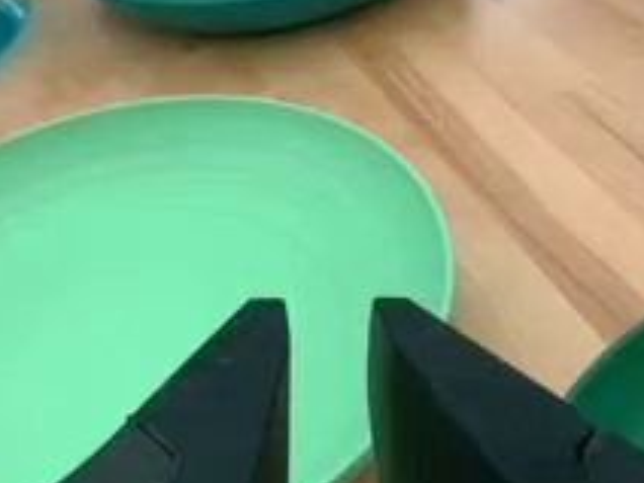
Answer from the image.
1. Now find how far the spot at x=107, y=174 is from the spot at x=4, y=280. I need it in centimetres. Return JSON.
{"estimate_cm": 7.3}
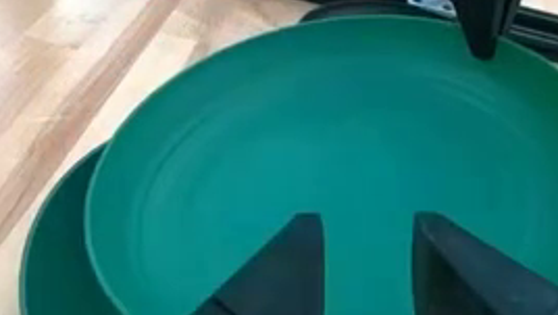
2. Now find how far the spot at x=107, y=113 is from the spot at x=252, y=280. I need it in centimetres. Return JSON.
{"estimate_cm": 41.4}
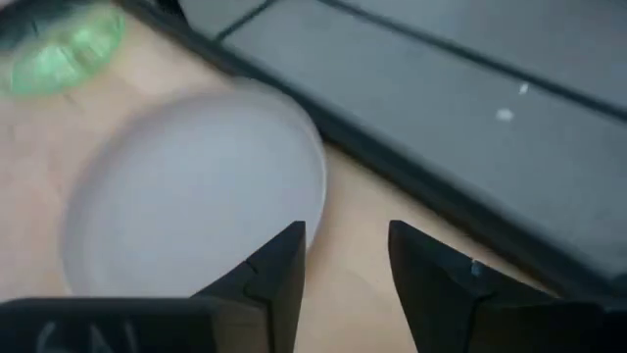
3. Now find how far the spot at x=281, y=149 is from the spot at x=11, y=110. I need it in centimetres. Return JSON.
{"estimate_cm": 30.5}
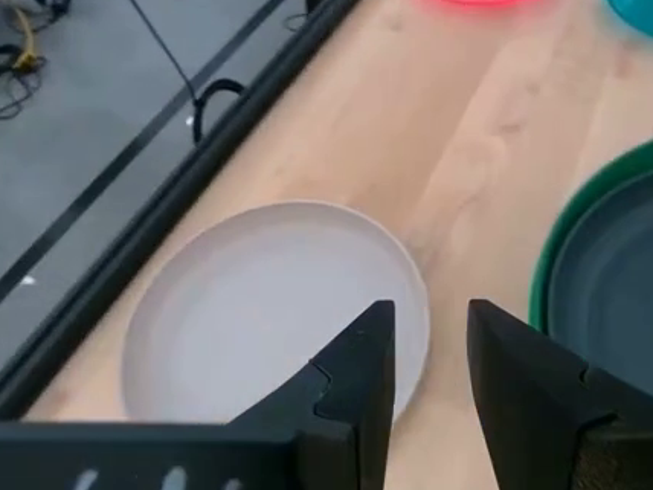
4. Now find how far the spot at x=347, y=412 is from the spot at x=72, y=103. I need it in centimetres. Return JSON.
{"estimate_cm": 229.9}
